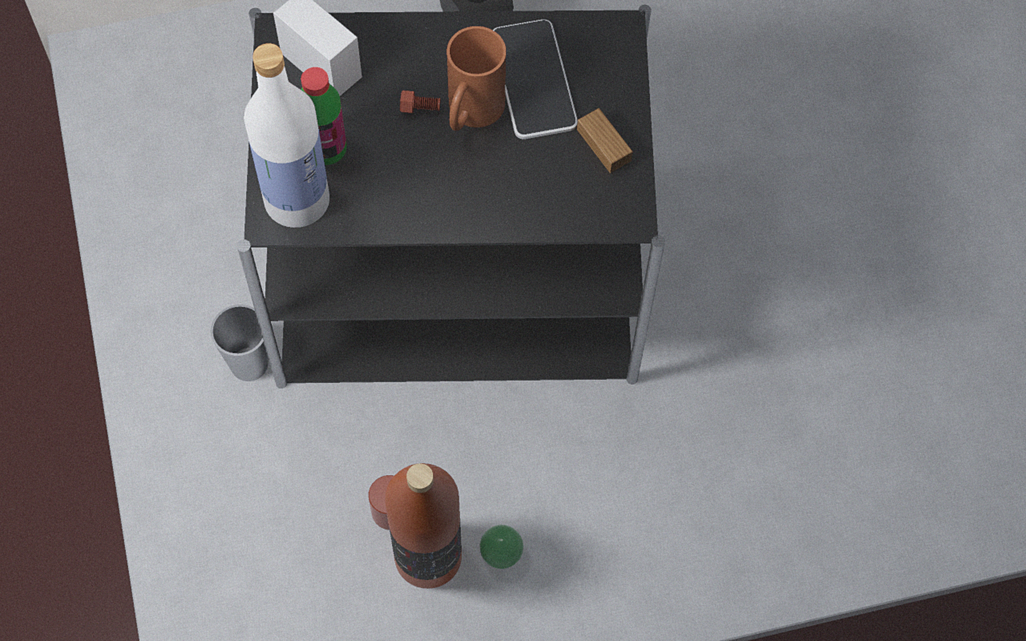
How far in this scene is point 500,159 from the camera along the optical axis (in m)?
2.102

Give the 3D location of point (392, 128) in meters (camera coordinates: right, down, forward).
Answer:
(-0.143, -0.227, 2.117)

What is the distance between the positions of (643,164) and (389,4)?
2.408ft

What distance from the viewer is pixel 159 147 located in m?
2.577

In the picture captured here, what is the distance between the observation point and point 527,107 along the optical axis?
2122 mm

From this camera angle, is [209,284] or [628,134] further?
[209,284]

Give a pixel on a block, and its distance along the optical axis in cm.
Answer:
(604, 140), 208.7 cm

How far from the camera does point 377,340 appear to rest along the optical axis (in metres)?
2.450

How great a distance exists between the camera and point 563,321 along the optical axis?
2.465 m

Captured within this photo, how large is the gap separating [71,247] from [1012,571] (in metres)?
1.805

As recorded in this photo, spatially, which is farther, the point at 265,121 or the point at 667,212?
the point at 667,212

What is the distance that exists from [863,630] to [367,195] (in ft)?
4.492

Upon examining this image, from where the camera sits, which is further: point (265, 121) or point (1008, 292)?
point (1008, 292)

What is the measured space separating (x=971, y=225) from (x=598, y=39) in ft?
2.271

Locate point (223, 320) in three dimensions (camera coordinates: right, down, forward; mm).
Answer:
(-382, -1, 2358)

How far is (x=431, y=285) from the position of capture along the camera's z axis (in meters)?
2.259

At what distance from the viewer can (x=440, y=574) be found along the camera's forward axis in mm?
2264

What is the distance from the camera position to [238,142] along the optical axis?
2.582 metres
